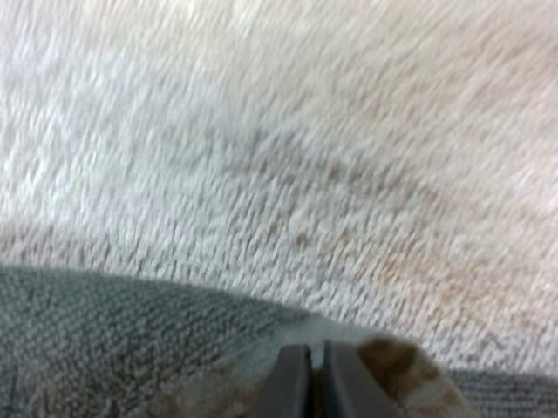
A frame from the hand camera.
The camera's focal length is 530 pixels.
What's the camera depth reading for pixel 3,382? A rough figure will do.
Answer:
5 in
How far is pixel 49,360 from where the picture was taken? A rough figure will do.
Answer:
5 in
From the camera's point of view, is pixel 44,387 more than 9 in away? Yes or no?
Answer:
no
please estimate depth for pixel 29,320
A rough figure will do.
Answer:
5 in
